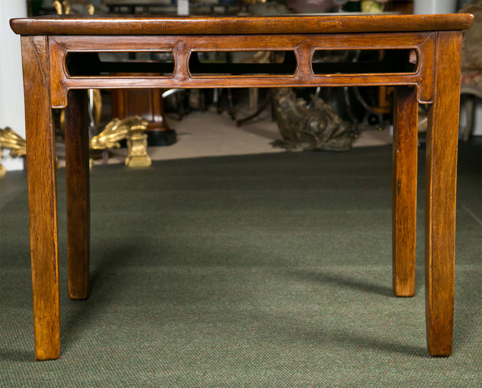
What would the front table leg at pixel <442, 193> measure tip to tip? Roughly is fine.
Around 0.5 metres, longest side.
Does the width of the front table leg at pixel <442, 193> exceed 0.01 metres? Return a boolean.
true
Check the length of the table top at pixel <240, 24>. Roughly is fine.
close to 0.6 metres
